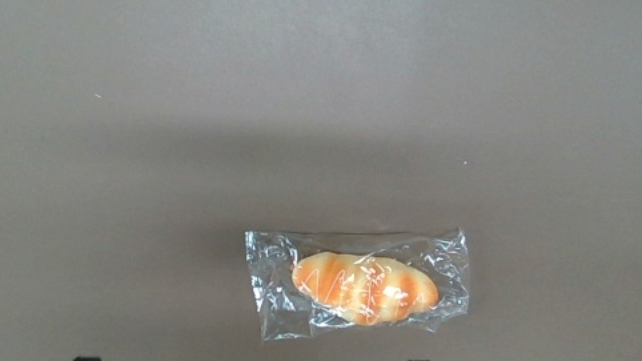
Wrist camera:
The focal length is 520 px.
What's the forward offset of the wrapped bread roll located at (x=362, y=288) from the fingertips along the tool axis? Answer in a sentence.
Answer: In the gripper's forward direction, the gap from the tips to the wrapped bread roll located at (x=362, y=288) measures 274 mm.
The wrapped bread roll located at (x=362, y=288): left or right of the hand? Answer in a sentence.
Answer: The wrapped bread roll located at (x=362, y=288) lies to the gripper's right.
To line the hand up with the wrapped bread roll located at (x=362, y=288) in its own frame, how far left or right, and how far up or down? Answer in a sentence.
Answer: The in-plane displacement from the gripper axis to the wrapped bread roll located at (x=362, y=288) amounts to 78 mm to the right and 92 mm down.
